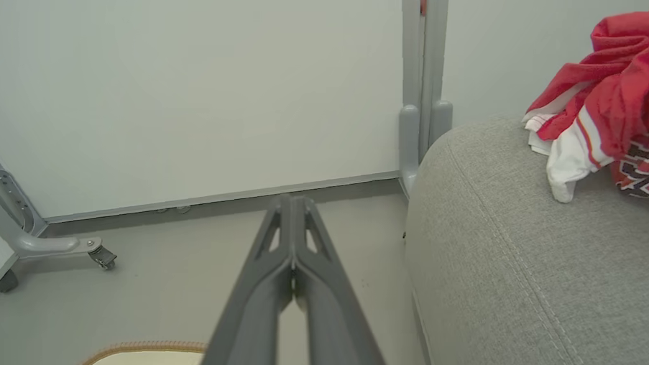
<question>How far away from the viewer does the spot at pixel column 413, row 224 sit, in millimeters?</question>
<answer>483mm</answer>
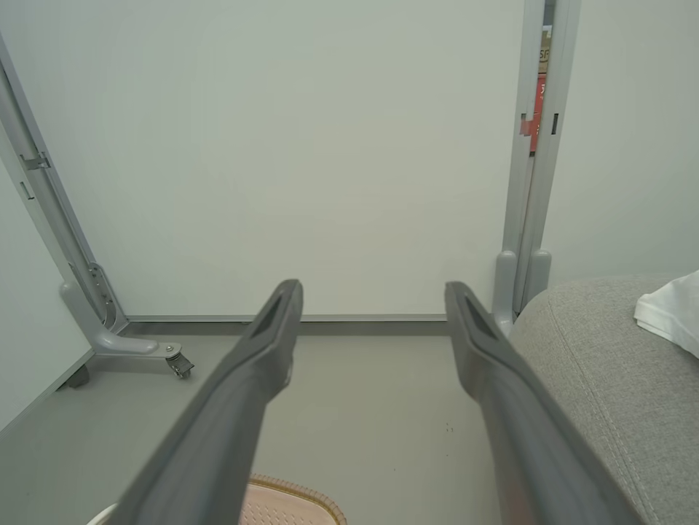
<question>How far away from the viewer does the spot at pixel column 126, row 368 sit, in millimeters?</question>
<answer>884mm</answer>
